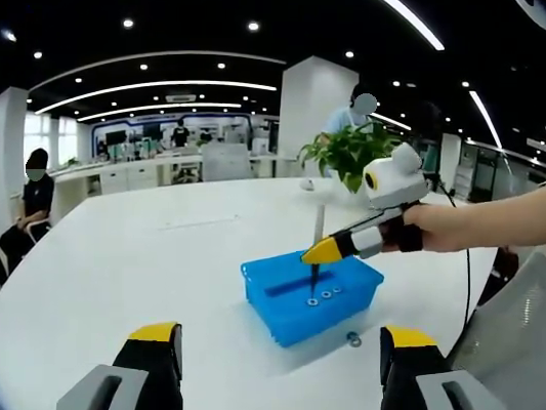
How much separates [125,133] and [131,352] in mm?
5983

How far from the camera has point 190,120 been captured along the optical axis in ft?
16.084

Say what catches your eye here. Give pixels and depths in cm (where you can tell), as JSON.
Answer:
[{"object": "tweezers", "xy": [320, 219]}, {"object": "potted plant", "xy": [347, 150], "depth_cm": 71.5}, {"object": "container", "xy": [282, 325], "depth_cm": 19.3}]

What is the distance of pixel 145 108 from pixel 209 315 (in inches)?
236.61

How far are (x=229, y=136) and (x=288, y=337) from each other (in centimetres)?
364.6

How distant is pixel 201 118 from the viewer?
495.6 cm

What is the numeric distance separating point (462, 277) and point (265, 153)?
3.556 metres

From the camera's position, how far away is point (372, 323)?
0.787 ft

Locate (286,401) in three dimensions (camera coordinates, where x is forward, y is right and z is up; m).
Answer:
(0.140, 0.010, -0.184)

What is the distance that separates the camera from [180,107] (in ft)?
15.786

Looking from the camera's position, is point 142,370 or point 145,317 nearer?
point 142,370

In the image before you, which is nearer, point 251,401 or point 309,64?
point 251,401

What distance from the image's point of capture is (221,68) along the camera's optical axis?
3748 millimetres

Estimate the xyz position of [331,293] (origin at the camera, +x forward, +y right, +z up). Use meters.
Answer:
(0.304, 0.090, -0.136)

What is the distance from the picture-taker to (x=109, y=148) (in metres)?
4.345

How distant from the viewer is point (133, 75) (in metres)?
3.331

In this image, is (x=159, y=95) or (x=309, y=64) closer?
(x=309, y=64)

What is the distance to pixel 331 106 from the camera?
3.191 m
